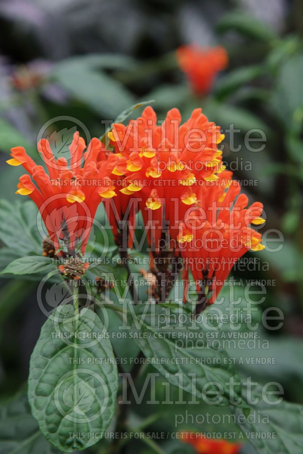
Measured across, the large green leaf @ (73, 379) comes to 2.8 centimetres.
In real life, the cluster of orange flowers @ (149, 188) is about 9.2 centimetres long.
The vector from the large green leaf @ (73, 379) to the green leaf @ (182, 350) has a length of 4.1 centimetres.
